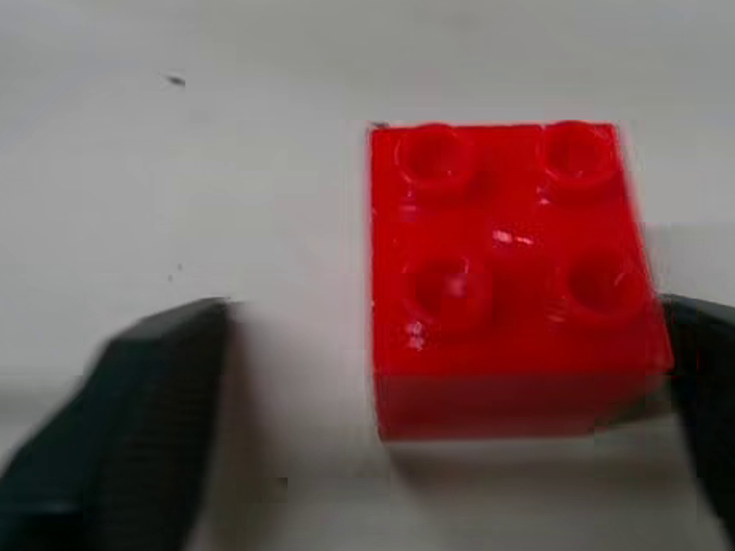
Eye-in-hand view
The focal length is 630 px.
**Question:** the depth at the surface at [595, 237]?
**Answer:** 0.076 m

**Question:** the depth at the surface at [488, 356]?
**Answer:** 0.072 m

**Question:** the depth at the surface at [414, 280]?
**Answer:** 0.074 m

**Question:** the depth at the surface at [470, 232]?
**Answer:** 0.077 m

